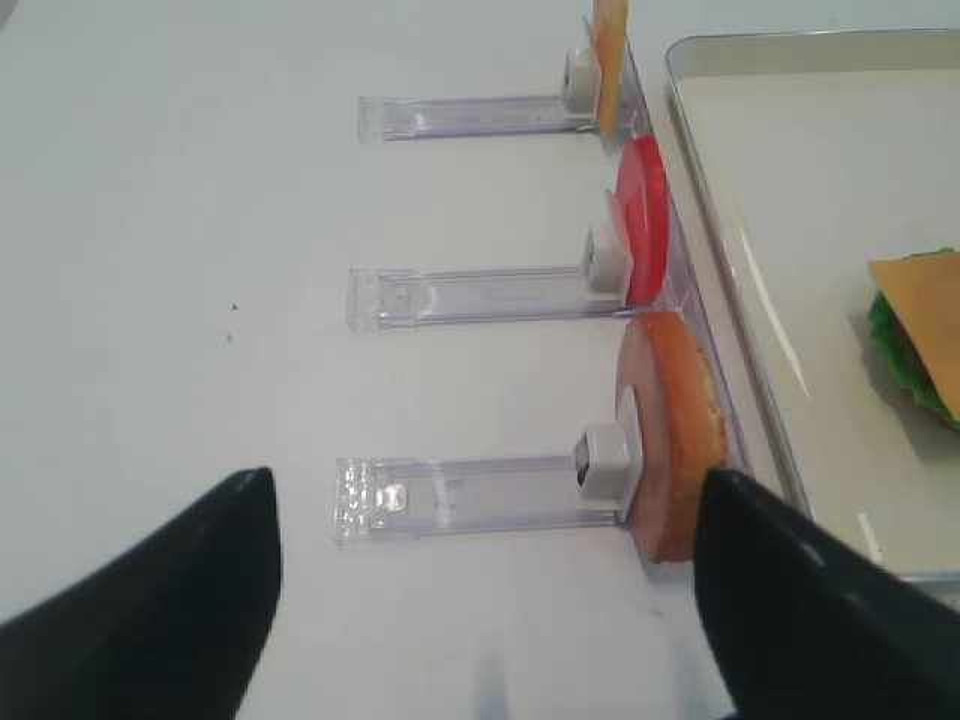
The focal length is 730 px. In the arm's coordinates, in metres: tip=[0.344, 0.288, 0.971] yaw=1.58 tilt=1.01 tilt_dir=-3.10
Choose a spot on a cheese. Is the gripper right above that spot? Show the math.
Cheese: pixel (921, 284)
Where the gripper would land: (508, 709)
Gap right in the picture ~ 0.198 m
Gap up in the picture ~ 0.167 m
Picture right, in the arm's axes = (cos(yaw), sin(yaw)) = (cos(1.58), sin(1.58)) = (-0.009, 1.000)
Picture up, in the arm's axes = (-sin(yaw), cos(yaw)) = (-1.000, -0.009)
Move = gap right * picture right + gap up * picture up = 0.198 * (-0.009, 1.000) + 0.167 * (-1.000, -0.009) = (-0.169, 0.196) m
Target = tip + move = (0.344, 0.288) + (-0.169, 0.196) = (0.175, 0.484) m
Distance to move = sqrt((-0.169)**2 + 0.196**2) = 0.259 m
Lined up (within 0.02 m)? 0.259 >= 0.02, so no
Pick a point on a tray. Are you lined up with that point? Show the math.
Tray: pixel (821, 138)
Where the gripper would land: (508, 709)
Gap right in the picture ~ 0.209 m
Gap up in the picture ~ 0.322 m
Picture right, in the arm's axes = (cos(yaw), sin(yaw)) = (cos(1.58), sin(1.58)) = (-0.009, 1.000)
Picture up, in the arm's axes = (-sin(yaw), cos(yaw)) = (-1.000, -0.009)
Move = gap right * picture right + gap up * picture up = 0.209 * (-0.009, 1.000) + 0.322 * (-1.000, -0.009) = (-0.324, 0.206) m
Target = tip + move = (0.344, 0.288) + (-0.324, 0.206) = (0.020, 0.494) m
Distance to move = sqrt((-0.324)**2 + 0.206**2) = 0.384 m
Lined up (within 0.02 m)? 0.384 >= 0.02, so no
